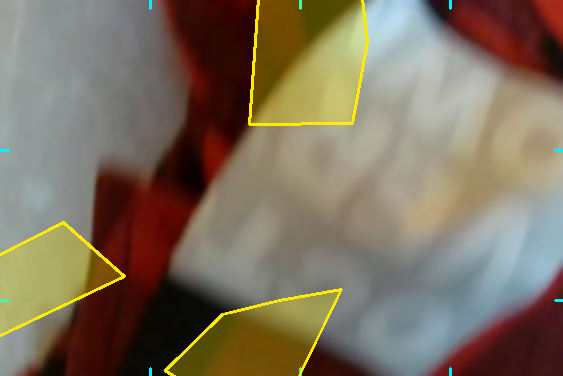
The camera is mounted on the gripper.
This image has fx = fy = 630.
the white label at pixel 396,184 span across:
52 mm
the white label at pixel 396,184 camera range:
95 mm
